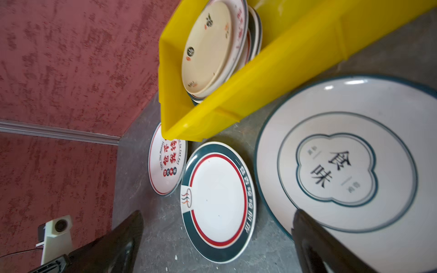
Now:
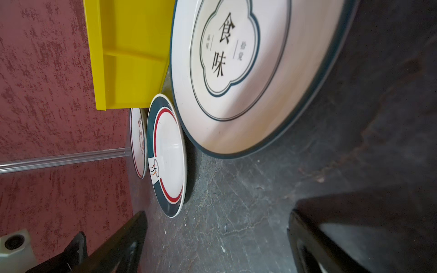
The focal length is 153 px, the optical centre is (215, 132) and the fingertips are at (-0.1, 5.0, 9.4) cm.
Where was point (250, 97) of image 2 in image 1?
[352, 224]
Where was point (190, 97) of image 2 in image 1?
[272, 174]
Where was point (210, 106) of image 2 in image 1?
[297, 198]
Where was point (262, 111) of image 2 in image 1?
[366, 245]
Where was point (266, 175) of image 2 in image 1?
out of view
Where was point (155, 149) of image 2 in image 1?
[192, 179]
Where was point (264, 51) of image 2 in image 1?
[378, 205]
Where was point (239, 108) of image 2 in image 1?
[335, 223]
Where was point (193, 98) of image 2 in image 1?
[276, 177]
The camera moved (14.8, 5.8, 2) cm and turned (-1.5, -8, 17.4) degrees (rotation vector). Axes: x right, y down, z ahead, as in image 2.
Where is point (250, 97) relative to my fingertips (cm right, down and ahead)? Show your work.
In image 1: (352, 224)
Lens distortion: small
With the camera's turn undone = (352, 224) rotated by (1.5, 8, -17.4) degrees = (420, 178)
Disparity in x = 420 - 250 = 170 px
Pixels from centre = 420 - 215 = 205 px
Depth = (focal length * move right - pixels from centre * move ahead) / disparity = (153 * 14.8 - 205 * 2) / 170 = (2264.4 - 410) / 170 = 1854.4 / 170 = 10.9 cm
Right of the camera ≈ 2.5 cm
Down from the camera ≈ -2.3 cm
Offset = (right, down, depth) - fingertips = (2.5, -2.3, 10.9) - (-0.1, 5.0, 9.4) = (2.6, -7.3, 1.5) cm
Between the fingers? no
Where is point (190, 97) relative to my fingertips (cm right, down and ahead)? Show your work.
In image 1: (272, 174)
Lens distortion: small
With the camera's turn undone = (272, 174) rotated by (1.5, 8, -17.4) degrees = (307, 149)
Disparity in x = 307 - 190 = 117 px
Pixels from centre = 307 - 215 = 92 px
Depth = (focal length * move right - pixels from centre * move ahead) / disparity = (153 * 14.8 - 92 * 2) / 117 = (2264.4 - 184) / 117 = 2080.4 / 117 = 17.8 cm
Right of the camera ≈ -3.0 cm
Down from the camera ≈ -3.9 cm
Offset = (right, down, depth) - fingertips = (-3.0, -3.9, 17.8) - (-0.1, 5.0, 9.4) = (-2.9, -8.9, 8.4) cm
Between the fingers? no
